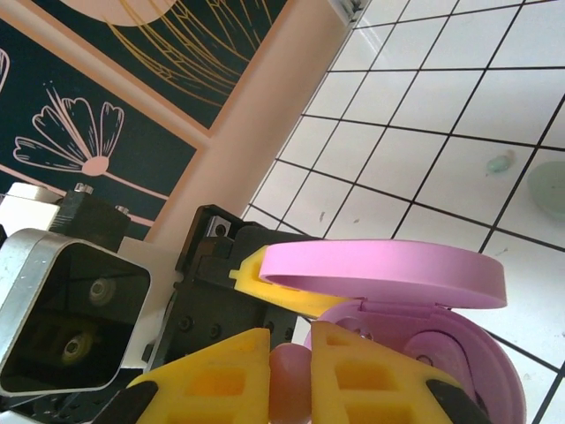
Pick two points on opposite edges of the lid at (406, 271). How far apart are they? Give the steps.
True size ≈ 5.3 cm
Edge pixels: (263, 261), (503, 279)
Size in the image = sqrt((503 - 263)^2 + (279 - 261)^2) = 241 px
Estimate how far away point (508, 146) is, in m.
0.388
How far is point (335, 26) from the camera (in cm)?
76.2
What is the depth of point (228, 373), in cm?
7.1
